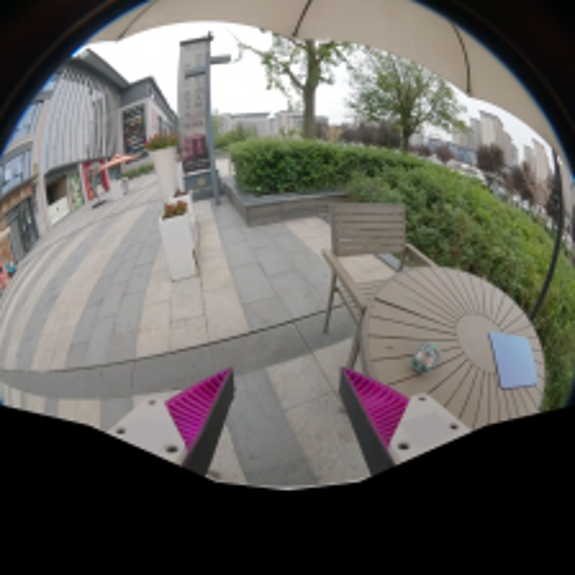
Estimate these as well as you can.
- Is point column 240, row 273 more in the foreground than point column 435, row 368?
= No
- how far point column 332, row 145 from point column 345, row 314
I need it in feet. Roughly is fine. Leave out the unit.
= 9
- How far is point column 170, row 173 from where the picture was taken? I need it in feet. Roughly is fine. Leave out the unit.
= 12
